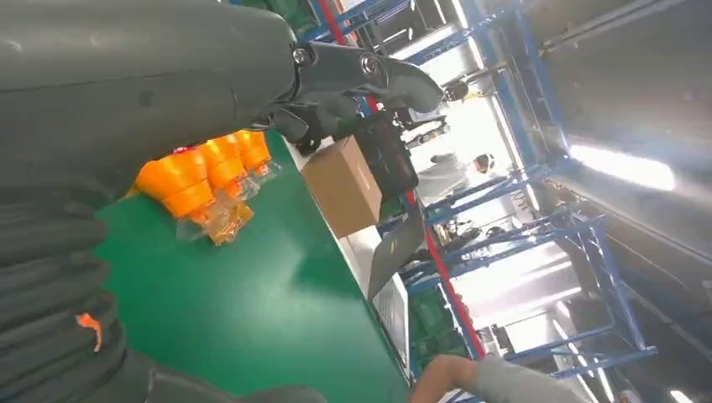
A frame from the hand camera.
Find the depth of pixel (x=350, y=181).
0.959 m.
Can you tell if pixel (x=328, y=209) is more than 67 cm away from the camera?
Yes.
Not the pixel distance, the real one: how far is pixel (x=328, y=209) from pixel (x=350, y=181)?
0.098 m.
